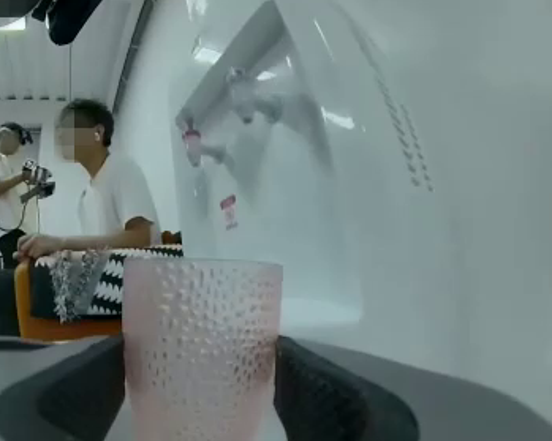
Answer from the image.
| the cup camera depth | 8.7 cm |
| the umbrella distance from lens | not in frame |
